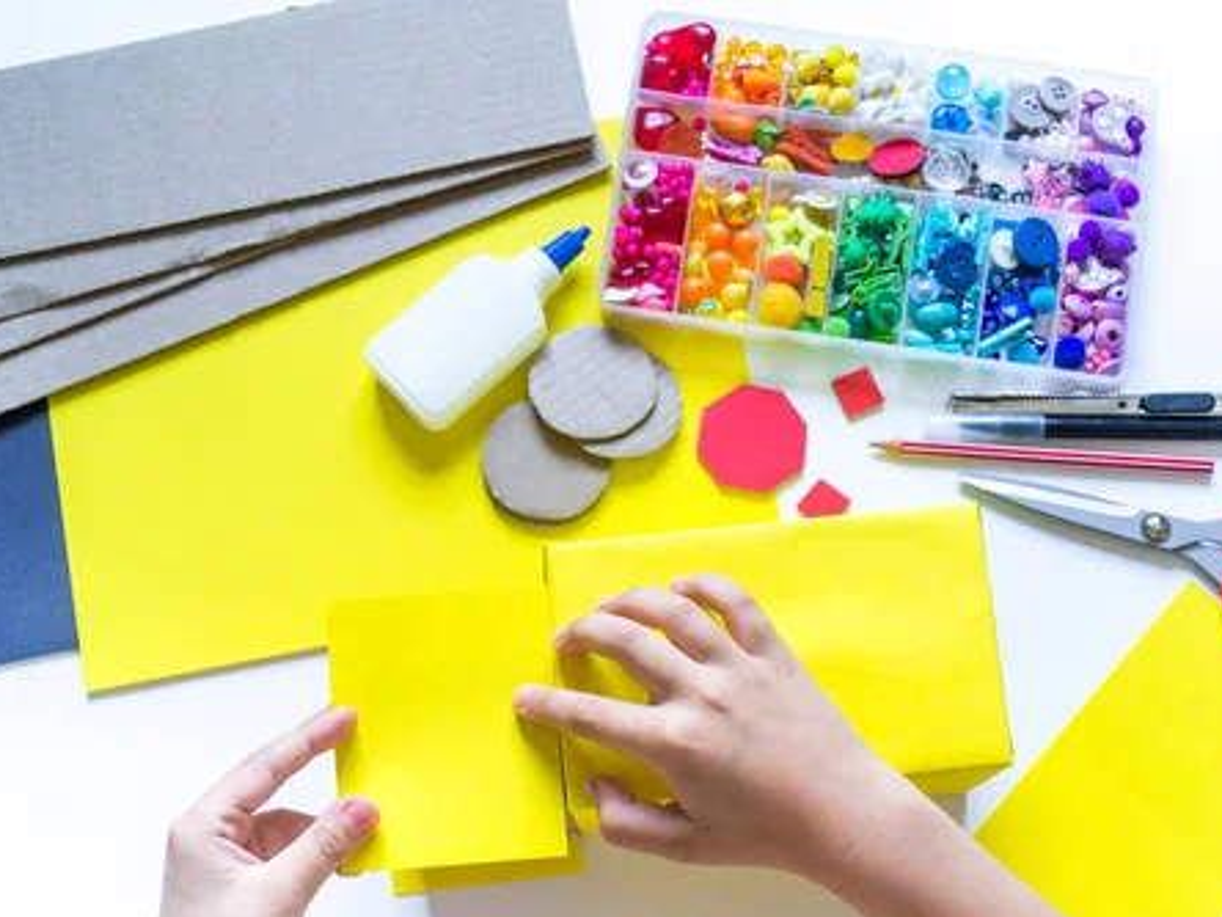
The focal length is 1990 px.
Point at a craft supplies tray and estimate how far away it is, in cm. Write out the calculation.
Position in the image: (882, 202)
Endpoints: (623, 158), (1140, 240)
Size in pixels = sqrt((1140 - 623)^2 + (240 - 158)^2) = 523 px
True size ≈ 23.5 cm
Depth = focal length * true size / size in pixels = 1990 * 23.5 / 523 = 89.4 cm
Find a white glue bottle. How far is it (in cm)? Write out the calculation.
Position in the image: (472, 329)
Endpoints: (394, 395), (587, 227)
Size in pixels = sqrt((587 - 394)^2 + (395 - 227)^2) = 256 px
True size ≈ 11.1 cm
Depth = focal length * true size / size in pixels = 1990 * 11.1 / 256 = 86.3 cm
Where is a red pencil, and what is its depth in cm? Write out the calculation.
Position in the image: (1047, 455)
Endpoints: (871, 444), (1212, 466)
Size in pixels = sqrt((1212 - 871)^2 + (466 - 444)^2) = 342 px
True size ≈ 15.0 cm
Depth = focal length * true size / size in pixels = 1990 * 15.0 / 342 = 87.3 cm
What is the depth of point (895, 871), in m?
0.741
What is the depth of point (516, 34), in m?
0.901
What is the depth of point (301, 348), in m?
0.886
